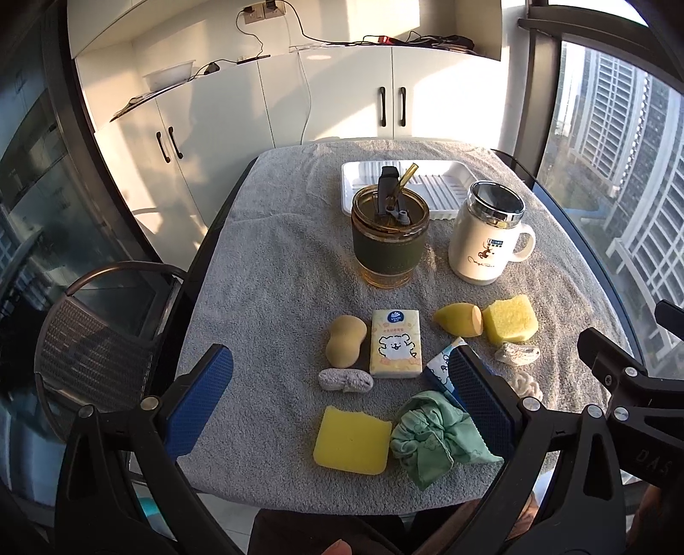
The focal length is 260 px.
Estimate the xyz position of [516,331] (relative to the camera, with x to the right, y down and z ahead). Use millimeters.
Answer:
(203, 67, 249)

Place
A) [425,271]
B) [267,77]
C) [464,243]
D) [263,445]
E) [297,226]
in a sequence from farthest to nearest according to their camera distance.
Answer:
[267,77] > [297,226] > [425,271] > [464,243] > [263,445]

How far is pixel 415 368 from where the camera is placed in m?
0.240

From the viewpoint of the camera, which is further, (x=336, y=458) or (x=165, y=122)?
(x=165, y=122)

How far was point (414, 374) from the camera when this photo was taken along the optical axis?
0.793 feet

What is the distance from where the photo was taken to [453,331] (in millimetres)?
270

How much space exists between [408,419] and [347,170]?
18.38 inches

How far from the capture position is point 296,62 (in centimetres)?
55.5

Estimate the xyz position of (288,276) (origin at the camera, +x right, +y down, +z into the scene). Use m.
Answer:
(-0.072, 0.004, 0.368)

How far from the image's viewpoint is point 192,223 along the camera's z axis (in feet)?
3.249

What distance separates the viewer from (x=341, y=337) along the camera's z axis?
10.34 inches

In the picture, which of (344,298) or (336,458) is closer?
(336,458)

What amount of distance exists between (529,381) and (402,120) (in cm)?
76.7

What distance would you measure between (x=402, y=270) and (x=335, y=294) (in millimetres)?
93

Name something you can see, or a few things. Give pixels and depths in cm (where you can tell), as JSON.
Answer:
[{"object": "tan peanut-shaped sponge", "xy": [345, 340], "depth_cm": 26.1}, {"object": "wicker chair", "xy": [94, 349]}, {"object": "green-sleeved glass tumbler", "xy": [389, 238]}, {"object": "grey towel-covered table", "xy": [273, 273], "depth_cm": 37.5}, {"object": "green cloth", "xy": [432, 439], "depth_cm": 17.1}, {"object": "white lidded mug", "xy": [487, 238], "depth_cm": 27.3}]

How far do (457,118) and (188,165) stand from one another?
3.067 ft

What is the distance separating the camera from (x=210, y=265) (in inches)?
15.77

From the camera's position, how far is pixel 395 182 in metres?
0.272
